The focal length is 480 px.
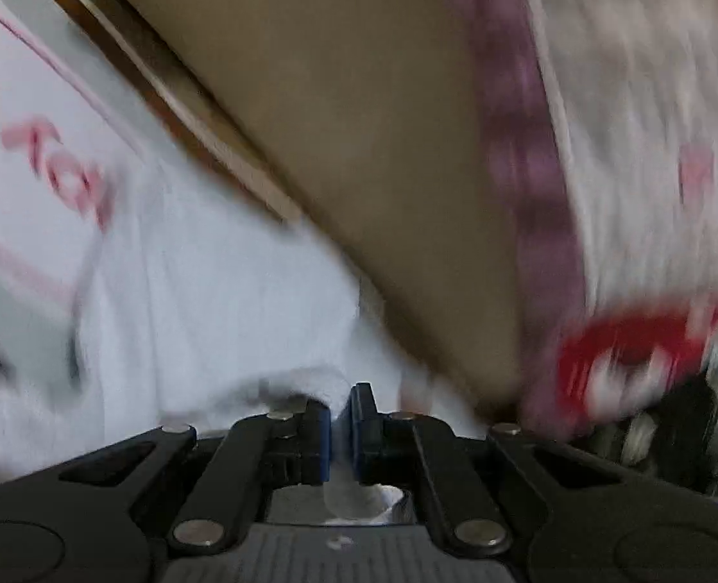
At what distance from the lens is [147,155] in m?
0.244

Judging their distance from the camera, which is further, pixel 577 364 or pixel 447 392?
pixel 447 392

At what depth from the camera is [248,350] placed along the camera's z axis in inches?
11.01

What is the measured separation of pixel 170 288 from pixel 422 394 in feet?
1.043

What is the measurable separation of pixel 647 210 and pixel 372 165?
184 millimetres

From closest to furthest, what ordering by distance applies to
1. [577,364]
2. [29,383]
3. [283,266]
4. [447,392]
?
[29,383] < [283,266] < [577,364] < [447,392]

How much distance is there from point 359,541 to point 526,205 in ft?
0.837

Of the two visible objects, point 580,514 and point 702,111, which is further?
point 702,111

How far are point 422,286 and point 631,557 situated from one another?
1.107 feet

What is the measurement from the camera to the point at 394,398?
438 mm

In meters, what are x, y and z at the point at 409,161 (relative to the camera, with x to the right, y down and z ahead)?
(0.031, -0.080, 0.290)

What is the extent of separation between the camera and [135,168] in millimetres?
234

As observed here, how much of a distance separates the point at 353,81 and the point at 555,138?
119 millimetres

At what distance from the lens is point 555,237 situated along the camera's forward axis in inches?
11.26

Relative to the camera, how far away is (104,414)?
0.591 feet

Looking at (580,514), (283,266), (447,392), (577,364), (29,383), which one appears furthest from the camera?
(447,392)

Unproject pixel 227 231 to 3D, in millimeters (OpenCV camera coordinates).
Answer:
(-82, -37, 292)

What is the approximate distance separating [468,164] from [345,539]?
0.844ft

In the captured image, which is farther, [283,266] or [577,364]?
[577,364]

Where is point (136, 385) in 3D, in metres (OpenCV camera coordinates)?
(-0.101, 0.043, 0.201)

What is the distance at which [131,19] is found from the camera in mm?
215

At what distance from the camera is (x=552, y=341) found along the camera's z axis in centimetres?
33.3

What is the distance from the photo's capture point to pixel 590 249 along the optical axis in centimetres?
29.1
